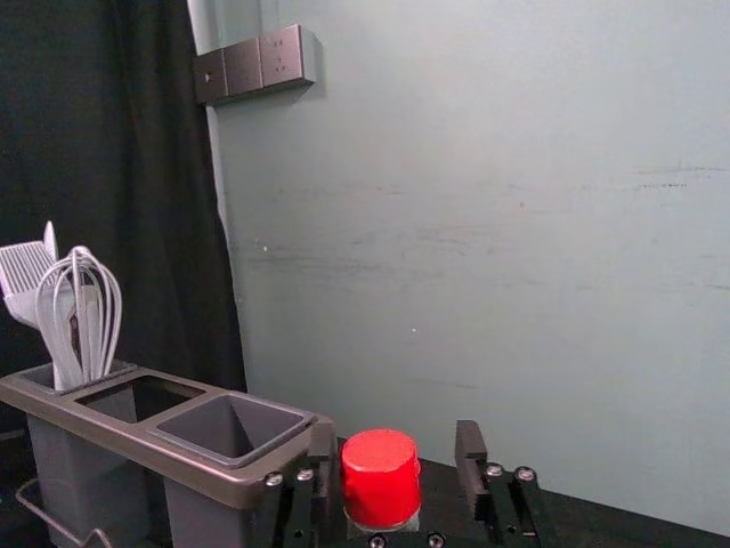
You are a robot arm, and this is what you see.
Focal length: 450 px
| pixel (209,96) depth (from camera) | 86 centimetres. |
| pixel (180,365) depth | 94 centimetres. |
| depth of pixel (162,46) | 85 centimetres. |
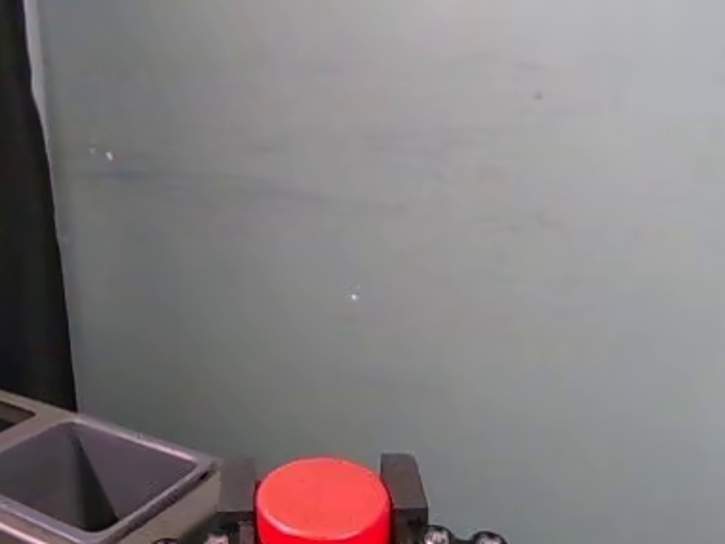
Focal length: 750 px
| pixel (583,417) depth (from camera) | 74 centimetres. |
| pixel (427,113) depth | 72 centimetres. |
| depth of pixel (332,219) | 78 centimetres. |
